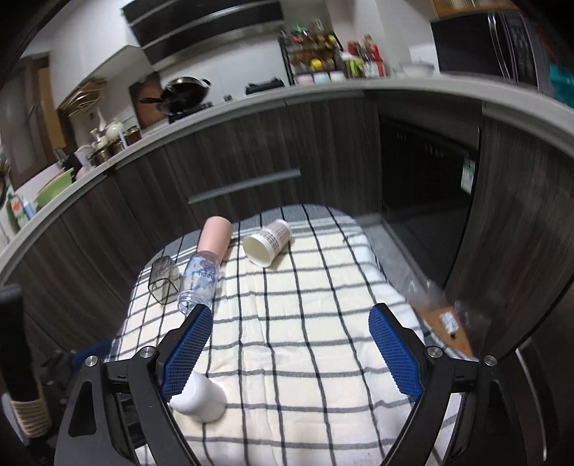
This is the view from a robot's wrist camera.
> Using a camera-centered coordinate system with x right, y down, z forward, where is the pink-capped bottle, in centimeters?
(-15.7, 4.2, 38.0)
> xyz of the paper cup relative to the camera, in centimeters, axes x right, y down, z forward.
(-4.2, -0.8, 40.7)
